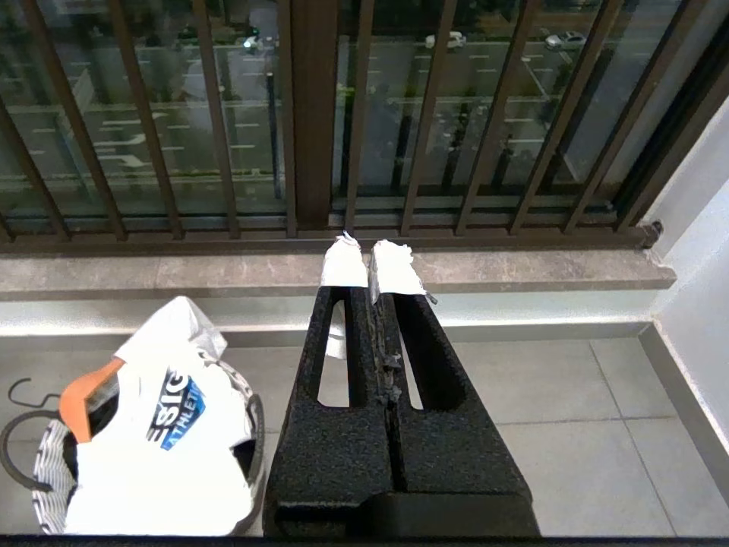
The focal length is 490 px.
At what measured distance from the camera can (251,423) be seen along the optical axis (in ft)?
2.68

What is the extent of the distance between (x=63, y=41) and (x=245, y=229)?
493 mm

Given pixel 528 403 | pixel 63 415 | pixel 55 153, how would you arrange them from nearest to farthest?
pixel 63 415
pixel 55 153
pixel 528 403

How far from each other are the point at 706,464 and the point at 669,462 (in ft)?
0.27

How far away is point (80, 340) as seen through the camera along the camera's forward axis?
1201 mm

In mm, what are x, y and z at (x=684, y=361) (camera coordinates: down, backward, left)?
(210, -1238, -765)

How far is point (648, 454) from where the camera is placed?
1.18m

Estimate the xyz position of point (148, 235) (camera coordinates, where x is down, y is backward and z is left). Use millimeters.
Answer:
(-87, -1068, 483)

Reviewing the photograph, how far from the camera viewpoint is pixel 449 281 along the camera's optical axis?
111.6 centimetres

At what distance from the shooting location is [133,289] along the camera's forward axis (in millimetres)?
1045

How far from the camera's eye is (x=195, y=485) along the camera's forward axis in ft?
2.33

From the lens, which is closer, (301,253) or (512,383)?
(301,253)

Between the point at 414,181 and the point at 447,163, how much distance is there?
8.0cm

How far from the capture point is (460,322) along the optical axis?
1.28 metres

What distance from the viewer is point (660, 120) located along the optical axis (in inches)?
40.27

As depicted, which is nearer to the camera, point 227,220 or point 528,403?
point 227,220

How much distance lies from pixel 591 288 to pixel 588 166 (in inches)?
10.86

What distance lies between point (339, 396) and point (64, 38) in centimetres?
95.5

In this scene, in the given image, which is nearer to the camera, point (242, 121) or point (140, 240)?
point (242, 121)

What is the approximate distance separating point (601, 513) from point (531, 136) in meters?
0.81

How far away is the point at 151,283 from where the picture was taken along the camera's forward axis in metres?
1.05

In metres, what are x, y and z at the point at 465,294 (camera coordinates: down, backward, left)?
(0.048, -1.198, -0.238)

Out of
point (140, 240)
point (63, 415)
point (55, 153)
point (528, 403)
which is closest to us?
point (63, 415)
